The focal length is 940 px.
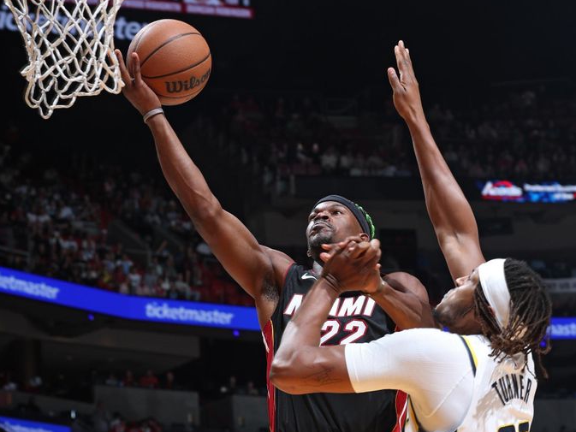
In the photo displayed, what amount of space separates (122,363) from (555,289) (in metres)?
10.3

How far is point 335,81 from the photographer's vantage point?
2569cm

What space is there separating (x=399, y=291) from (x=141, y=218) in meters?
17.4

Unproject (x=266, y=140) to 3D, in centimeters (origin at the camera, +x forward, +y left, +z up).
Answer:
(2308, 53, 185)

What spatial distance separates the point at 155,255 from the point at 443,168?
15843mm

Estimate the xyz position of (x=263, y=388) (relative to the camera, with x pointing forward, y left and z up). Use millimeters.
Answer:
(19848, 525, -3656)

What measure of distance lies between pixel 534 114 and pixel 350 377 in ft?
78.4

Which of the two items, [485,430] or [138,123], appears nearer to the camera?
[485,430]

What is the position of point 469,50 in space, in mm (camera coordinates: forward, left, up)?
(26069, -5009, 4561)

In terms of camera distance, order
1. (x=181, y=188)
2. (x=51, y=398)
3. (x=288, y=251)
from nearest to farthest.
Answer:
1. (x=181, y=188)
2. (x=51, y=398)
3. (x=288, y=251)

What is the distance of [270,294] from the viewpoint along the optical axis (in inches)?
143

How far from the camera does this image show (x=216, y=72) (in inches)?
967

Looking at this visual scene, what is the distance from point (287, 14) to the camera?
2455 centimetres

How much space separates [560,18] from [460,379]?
81.2 feet

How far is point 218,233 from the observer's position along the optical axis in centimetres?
353

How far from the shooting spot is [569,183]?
2290 cm

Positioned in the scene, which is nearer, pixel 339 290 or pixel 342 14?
pixel 339 290

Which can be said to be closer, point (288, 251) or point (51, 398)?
point (51, 398)

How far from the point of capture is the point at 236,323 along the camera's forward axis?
18099mm

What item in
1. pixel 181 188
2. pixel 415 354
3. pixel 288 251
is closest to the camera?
pixel 415 354

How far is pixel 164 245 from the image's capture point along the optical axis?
19862 mm

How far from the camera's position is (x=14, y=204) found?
17465 mm

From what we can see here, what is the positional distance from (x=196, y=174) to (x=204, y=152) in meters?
20.5
